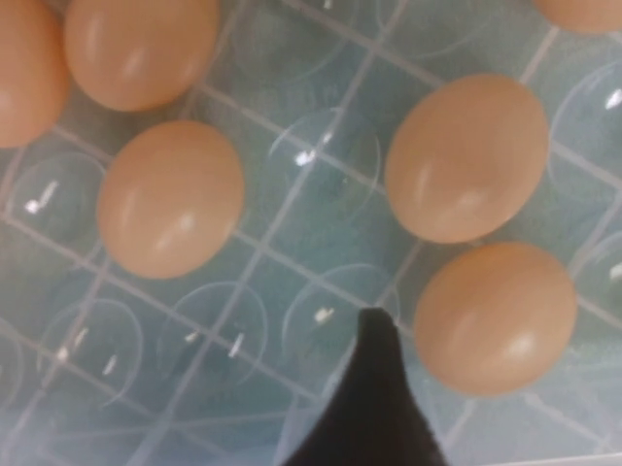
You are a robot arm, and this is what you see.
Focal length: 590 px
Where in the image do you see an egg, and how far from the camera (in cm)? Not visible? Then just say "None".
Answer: x=495, y=316, 17 centimeters
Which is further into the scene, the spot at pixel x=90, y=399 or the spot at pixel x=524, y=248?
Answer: spot at pixel x=90, y=399
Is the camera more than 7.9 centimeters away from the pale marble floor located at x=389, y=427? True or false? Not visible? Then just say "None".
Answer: None
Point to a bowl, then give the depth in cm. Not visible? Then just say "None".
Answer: None
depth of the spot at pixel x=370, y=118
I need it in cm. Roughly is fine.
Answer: 20
